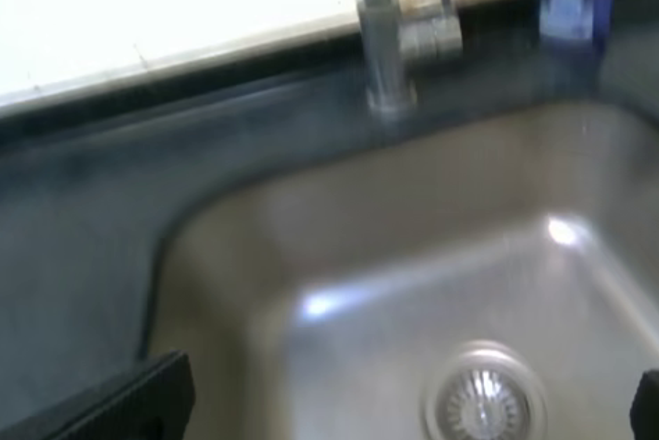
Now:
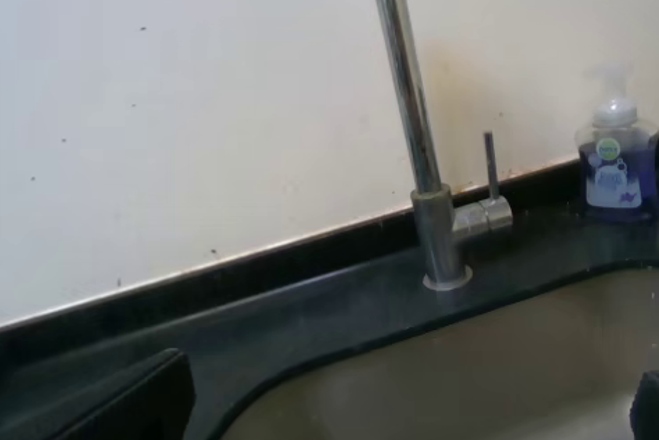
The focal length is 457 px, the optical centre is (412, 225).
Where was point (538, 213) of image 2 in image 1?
[490, 39]
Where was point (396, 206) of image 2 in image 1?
[342, 19]
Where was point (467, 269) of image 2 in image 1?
[413, 92]
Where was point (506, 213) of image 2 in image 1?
[456, 35]
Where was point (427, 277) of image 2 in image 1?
[372, 98]
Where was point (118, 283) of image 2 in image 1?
[36, 88]
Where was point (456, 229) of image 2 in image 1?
[404, 48]
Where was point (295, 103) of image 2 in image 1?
out of view
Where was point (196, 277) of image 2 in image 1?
[126, 86]
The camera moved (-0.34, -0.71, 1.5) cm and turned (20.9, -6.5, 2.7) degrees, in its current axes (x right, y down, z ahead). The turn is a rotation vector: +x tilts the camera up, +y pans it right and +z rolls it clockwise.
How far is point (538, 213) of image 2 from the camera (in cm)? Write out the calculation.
Match in image 1: (490, 39)
Lens distortion: small
Without the rotation = (490, 39) rotated by (-20.9, 6.5, -2.7) degrees = (532, 209)
Parallax in x = 532 - 538 = -6 px, too small to triangulate
Depth ~ 55.6 cm
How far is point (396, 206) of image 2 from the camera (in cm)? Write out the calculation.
Match in image 1: (342, 19)
Lens distortion: small
Without the rotation = (342, 19) rotated by (-20.9, 6.5, -2.7) degrees = (394, 201)
Parallax in y = 201 - 206 = -5 px, too small to triangulate
Depth ~ 51.2 cm
